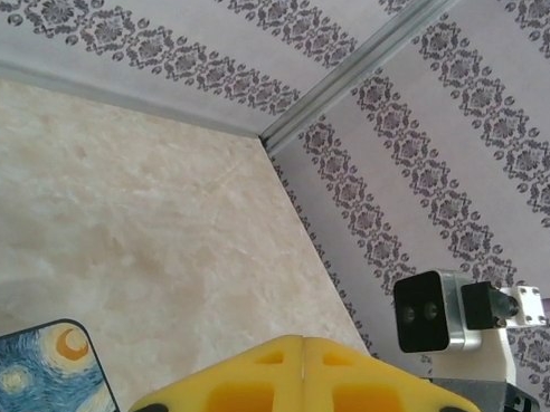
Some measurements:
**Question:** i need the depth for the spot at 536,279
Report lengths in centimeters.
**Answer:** Estimated at 60.6 centimeters.

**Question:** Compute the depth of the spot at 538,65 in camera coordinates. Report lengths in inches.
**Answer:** Roughly 24.1 inches from the viewpoint.

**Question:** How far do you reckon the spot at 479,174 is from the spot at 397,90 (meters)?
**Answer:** Around 0.198 meters.

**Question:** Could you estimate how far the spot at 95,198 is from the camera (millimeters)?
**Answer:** About 456 millimeters from the camera.

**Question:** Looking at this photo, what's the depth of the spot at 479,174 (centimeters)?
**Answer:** 65.6 centimeters.

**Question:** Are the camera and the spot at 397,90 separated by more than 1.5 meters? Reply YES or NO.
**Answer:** NO

